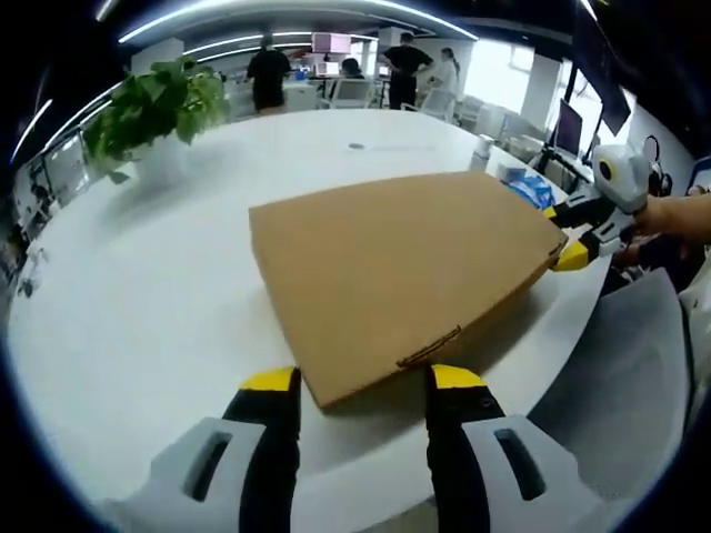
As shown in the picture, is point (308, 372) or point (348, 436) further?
point (348, 436)

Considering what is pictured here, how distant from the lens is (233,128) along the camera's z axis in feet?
2.277

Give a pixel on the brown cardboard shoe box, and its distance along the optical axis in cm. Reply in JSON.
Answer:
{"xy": [401, 272], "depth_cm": 13.2}

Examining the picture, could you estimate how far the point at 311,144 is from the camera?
53.3 cm

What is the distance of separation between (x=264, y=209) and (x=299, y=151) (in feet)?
1.340

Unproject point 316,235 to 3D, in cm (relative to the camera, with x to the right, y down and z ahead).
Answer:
(-3.0, -1.8, 14.6)

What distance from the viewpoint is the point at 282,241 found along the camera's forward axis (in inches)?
5.51

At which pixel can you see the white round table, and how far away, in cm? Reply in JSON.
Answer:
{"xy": [167, 299], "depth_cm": 19.7}

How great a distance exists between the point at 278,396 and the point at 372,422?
106 mm

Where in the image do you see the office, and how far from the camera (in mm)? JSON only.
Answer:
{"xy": [332, 72], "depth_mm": 2498}

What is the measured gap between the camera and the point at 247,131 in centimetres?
64.2

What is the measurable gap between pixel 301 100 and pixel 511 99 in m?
4.185

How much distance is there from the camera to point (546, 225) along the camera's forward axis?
19.6 cm

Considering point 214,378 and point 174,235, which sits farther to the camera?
point 174,235

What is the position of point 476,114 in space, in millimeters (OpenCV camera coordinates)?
(2294, -3066, 3700)

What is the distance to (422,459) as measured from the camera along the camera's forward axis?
129 mm

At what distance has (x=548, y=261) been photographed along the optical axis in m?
0.166

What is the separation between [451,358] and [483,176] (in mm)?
214

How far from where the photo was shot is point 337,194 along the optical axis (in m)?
0.181

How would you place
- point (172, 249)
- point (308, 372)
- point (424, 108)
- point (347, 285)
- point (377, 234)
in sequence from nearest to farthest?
point (308, 372)
point (347, 285)
point (377, 234)
point (172, 249)
point (424, 108)
